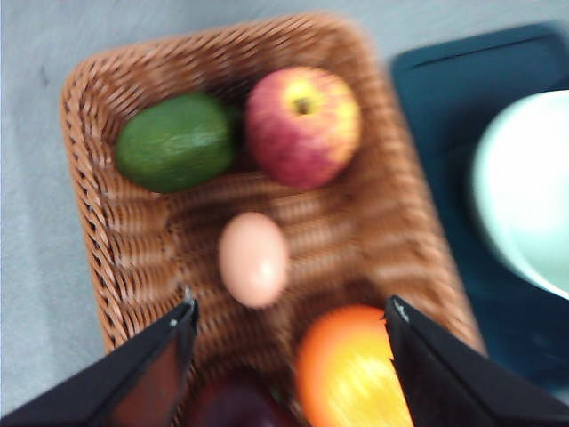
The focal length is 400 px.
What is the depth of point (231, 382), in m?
0.224
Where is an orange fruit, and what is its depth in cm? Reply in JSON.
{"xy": [348, 387], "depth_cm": 21.7}
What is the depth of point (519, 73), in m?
0.332
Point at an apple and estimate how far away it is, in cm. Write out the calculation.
Pixel: (303, 119)
Edge pixels: (303, 67), (303, 188)
Apparent size = 188 - 67 = 121 px
Physical size ~ 7.4 cm
Distance from the camera = focal length * physical size / apparent size = 400 * 7.4 / 121 = 24.5 cm
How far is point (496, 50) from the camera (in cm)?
33.4
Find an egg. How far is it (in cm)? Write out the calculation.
Pixel: (253, 251)
Edge pixels: (253, 213), (253, 307)
Apparent size = 307 - 213 = 94 px
Physical size ~ 5.9 cm
Distance from the camera = focal length * physical size / apparent size = 400 * 5.9 / 94 = 25.1 cm
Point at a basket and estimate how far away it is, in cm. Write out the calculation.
Pixel: (364, 235)
Edge pixels: (230, 26), (294, 352)
Apparent size = sqrt((294 - 230)**2 + (352 - 26)**2) = 332 px
Physical size ~ 21.8 cm
Distance from the camera = focal length * physical size / apparent size = 400 * 21.8 / 332 = 26.3 cm
